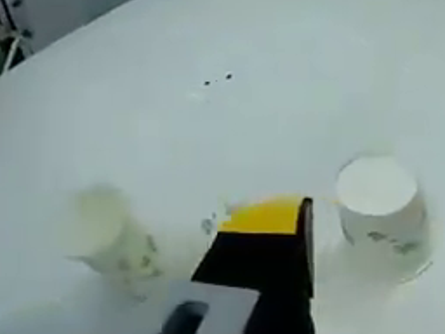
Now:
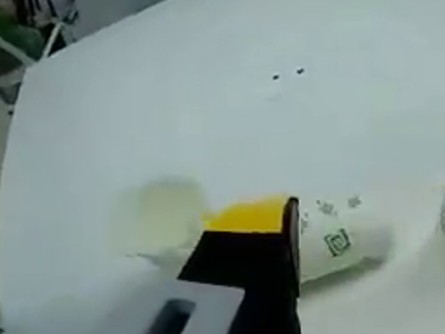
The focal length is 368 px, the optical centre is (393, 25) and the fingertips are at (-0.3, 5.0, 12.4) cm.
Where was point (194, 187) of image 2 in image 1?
[117, 193]
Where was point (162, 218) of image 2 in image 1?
[94, 223]
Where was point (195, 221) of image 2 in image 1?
[120, 225]
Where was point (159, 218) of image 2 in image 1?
[92, 223]
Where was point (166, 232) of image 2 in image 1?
[97, 237]
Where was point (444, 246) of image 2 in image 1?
[346, 248]
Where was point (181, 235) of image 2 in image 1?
[108, 240]
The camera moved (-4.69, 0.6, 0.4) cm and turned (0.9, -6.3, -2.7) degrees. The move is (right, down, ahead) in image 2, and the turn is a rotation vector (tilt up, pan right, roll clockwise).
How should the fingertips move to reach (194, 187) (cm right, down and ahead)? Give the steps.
Match in image 1: (117, 193)
Lens distortion: too large to triangulate
Estimated depth ≈ 21.0 cm
Right of the camera ≈ -13.8 cm
Down from the camera ≈ 11.2 cm
Offset = (right, down, depth) - fingertips = (-13.8, 11.2, 21.0) - (-0.3, 5.0, 12.4) = (-13.5, 6.2, 8.6) cm
Between the fingers? no
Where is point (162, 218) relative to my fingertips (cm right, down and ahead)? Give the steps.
Match in image 1: (94, 223)
Lens distortion: too large to triangulate
Estimated depth ≈ 18.2 cm
Right of the camera ≈ -15.2 cm
Down from the camera ≈ 12.7 cm
Offset = (right, down, depth) - fingertips = (-15.2, 12.7, 18.2) - (-0.3, 5.0, 12.4) = (-14.9, 7.7, 5.8) cm
Between the fingers? no
